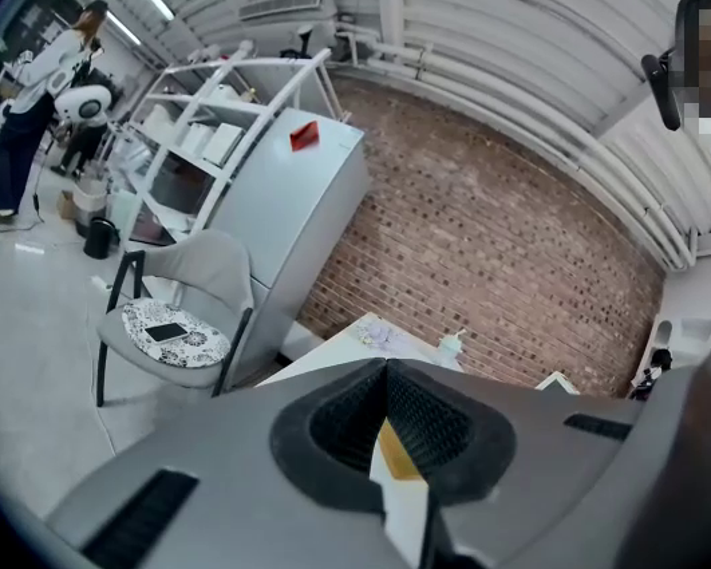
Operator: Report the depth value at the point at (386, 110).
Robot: 1.40 metres from the camera.
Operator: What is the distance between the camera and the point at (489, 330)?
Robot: Depth: 1.29 metres.
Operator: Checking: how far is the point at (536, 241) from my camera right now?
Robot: Somewhere near 1.19 metres.
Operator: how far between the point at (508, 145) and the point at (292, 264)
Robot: My estimate is 1.95 metres.
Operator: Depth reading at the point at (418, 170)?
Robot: Looks like 1.37 metres.
